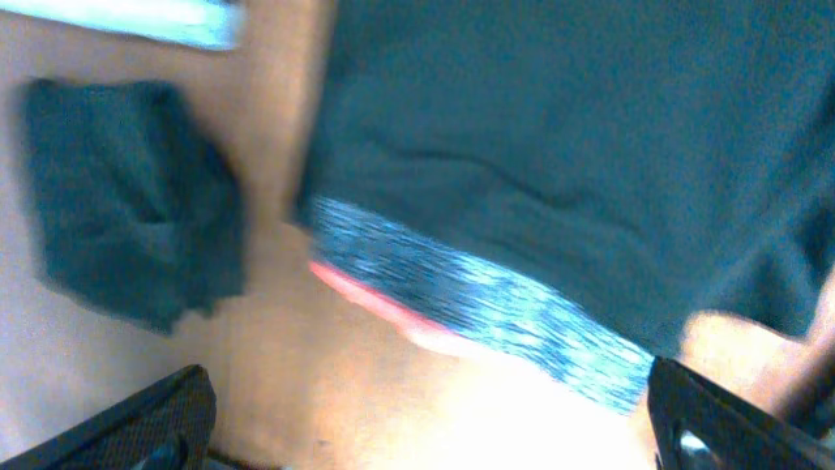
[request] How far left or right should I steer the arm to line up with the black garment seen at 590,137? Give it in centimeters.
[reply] Centering the tool tip on the black garment seen at 590,137 calls for a sideways translation of 7.2 centimeters right.
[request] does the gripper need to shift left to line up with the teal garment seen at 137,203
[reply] Yes
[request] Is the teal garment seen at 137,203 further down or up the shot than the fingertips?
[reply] In the shot, the teal garment seen at 137,203 appears further up.
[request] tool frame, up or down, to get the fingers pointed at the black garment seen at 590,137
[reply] In the end effector's frame, the vertical direction toward the black garment seen at 590,137 is up.
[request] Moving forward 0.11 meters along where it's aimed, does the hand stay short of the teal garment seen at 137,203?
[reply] Yes
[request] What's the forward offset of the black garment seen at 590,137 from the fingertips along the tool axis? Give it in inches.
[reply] For the fingertips to be even with the black garment seen at 590,137, the arm must advance 4.1 inches.
